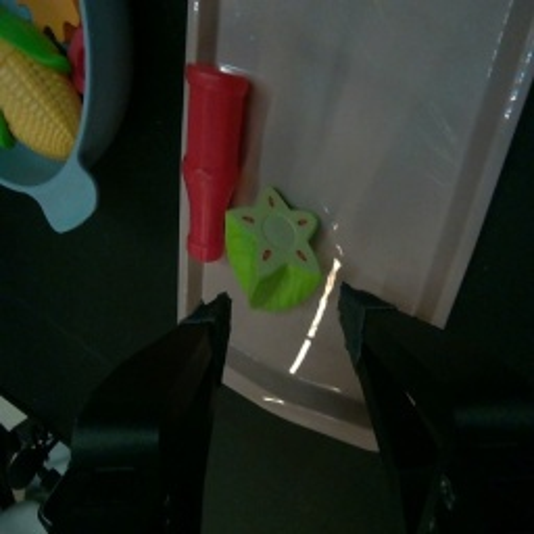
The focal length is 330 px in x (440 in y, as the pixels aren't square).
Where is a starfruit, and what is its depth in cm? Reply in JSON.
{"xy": [278, 247], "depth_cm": 15.8}
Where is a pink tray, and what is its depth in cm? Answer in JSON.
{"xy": [416, 188], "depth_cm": 15.3}
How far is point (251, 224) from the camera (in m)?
0.16
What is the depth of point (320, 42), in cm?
15.1
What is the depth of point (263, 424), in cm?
22.8
